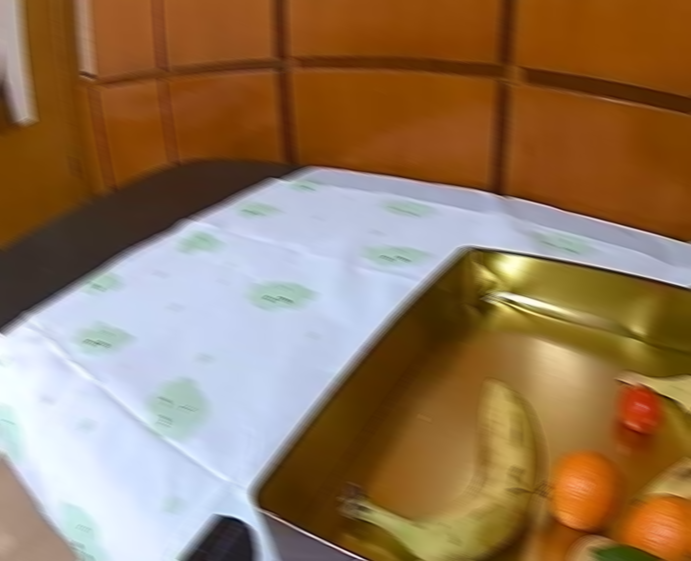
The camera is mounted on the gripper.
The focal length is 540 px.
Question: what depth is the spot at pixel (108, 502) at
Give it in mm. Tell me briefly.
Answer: Looks like 295 mm.

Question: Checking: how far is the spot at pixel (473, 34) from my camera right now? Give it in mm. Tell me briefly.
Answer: It's roughly 599 mm from the lens.

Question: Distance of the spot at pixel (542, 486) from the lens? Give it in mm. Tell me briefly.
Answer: It's about 259 mm away.

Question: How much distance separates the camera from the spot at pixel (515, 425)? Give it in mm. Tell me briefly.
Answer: Around 260 mm.

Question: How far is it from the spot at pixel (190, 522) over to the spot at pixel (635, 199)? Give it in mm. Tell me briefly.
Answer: ~552 mm

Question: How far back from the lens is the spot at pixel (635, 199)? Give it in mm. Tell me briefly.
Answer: Approximately 547 mm.

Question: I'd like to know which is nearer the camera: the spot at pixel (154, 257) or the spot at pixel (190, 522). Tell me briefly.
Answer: The nearer one is the spot at pixel (190, 522).

